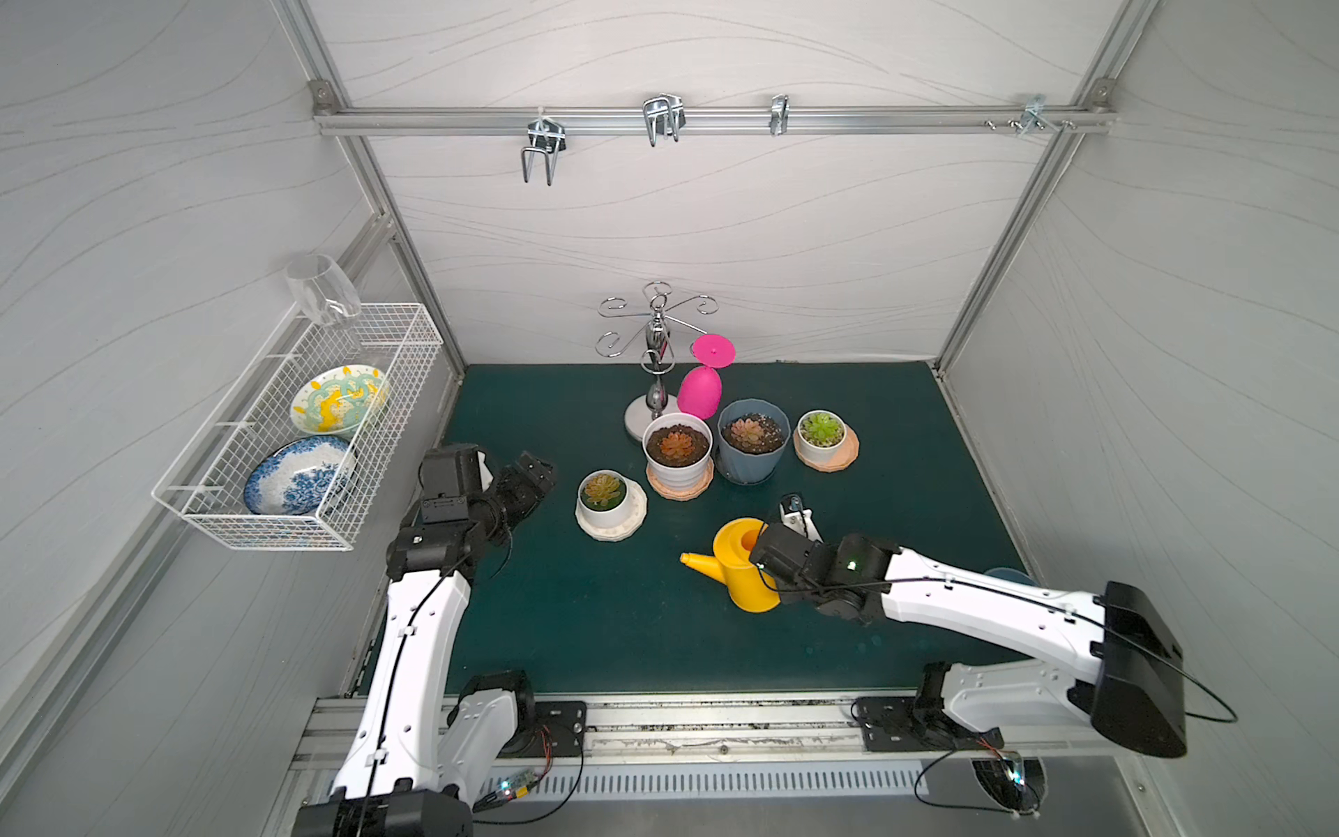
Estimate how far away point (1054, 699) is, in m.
0.500
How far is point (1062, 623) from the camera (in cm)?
44.8
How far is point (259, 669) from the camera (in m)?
0.673
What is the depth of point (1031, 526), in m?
0.985
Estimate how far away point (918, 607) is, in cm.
51.2
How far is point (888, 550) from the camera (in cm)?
55.6
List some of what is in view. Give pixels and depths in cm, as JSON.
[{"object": "white ribbed pot red succulent", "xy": [678, 445], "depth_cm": 95.8}, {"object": "white faceted saucer", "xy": [637, 513], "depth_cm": 98.1}, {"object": "chrome glass holder stand", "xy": [655, 328], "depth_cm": 91.0}, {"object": "white pot yellow-orange succulent", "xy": [604, 496], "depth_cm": 92.0}, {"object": "yellow green patterned plate", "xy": [342, 399], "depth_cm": 72.3}, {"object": "peach faceted saucer", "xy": [849, 450], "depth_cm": 108.0}]
